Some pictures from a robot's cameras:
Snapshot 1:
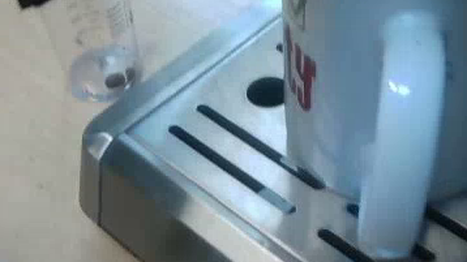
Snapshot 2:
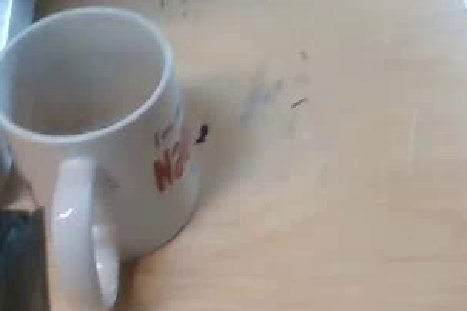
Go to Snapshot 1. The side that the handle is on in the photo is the right.
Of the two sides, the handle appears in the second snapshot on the left.
